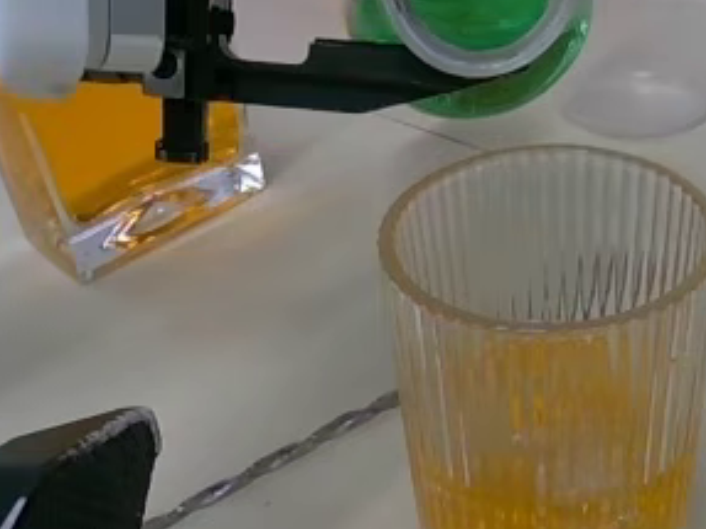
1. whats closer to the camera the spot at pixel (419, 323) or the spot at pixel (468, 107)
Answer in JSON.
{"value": "spot at pixel (419, 323)"}
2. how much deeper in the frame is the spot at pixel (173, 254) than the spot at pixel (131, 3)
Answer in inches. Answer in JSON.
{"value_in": 7.7}
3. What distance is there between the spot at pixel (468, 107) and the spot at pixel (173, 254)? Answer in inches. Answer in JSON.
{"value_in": 7.1}
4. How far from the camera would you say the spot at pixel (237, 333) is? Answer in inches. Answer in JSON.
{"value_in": 13.4}
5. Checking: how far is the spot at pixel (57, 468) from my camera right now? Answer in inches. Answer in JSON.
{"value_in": 3.0}
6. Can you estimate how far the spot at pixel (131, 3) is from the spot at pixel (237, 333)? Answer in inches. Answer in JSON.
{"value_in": 6.5}
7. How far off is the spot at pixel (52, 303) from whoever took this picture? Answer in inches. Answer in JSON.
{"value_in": 14.6}
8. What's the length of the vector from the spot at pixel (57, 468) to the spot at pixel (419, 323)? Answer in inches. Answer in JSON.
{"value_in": 4.8}
